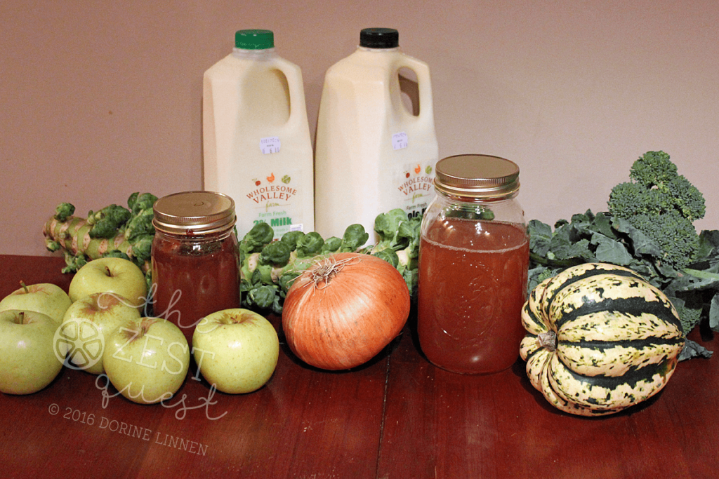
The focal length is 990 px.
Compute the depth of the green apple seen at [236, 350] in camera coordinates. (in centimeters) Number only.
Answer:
100.7
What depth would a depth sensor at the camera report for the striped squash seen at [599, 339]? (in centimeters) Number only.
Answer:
95.8
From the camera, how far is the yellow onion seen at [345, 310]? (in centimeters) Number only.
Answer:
103.3
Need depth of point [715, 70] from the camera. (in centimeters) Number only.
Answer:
123.9
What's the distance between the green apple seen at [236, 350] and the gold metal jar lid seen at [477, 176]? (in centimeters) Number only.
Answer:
30.2
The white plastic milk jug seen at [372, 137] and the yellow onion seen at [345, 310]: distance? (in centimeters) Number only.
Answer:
24.5
